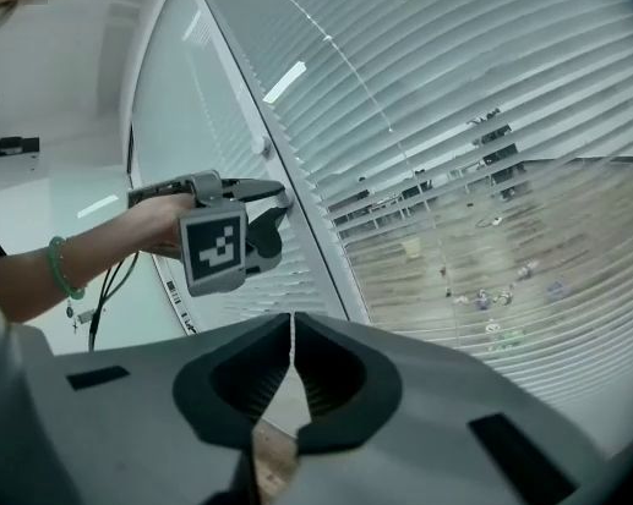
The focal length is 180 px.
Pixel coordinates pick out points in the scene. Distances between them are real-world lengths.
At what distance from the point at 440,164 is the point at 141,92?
61.44 inches

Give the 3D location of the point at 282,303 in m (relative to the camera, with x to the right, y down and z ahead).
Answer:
(-0.078, 0.122, 0.426)

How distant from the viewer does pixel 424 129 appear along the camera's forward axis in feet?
0.57

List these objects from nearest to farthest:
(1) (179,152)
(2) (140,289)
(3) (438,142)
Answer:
(3) (438,142) < (1) (179,152) < (2) (140,289)

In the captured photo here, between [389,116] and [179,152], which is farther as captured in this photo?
[179,152]

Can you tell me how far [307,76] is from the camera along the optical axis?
20.7cm

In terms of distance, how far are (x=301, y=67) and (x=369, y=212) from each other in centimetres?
25.2

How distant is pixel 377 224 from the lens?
0.25 m

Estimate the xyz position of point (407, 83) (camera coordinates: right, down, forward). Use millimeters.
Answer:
(117, -194, 159)

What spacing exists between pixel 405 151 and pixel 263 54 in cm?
31.7

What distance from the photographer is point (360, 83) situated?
183 millimetres

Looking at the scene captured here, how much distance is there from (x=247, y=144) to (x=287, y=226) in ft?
0.62

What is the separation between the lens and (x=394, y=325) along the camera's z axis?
290mm

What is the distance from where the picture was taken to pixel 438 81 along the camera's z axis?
140mm

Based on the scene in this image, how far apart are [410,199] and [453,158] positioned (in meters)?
0.07

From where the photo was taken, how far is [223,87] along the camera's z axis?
0.952 feet

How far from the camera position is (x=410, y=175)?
8.03 inches

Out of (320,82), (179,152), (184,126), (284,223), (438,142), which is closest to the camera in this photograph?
(438,142)

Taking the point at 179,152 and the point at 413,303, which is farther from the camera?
the point at 179,152

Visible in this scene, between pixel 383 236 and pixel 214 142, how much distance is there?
0.44 meters

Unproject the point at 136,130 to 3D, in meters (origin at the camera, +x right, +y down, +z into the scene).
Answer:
(-1.232, -0.816, 0.739)

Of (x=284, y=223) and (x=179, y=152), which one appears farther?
(x=179, y=152)

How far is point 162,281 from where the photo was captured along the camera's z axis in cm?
155.8
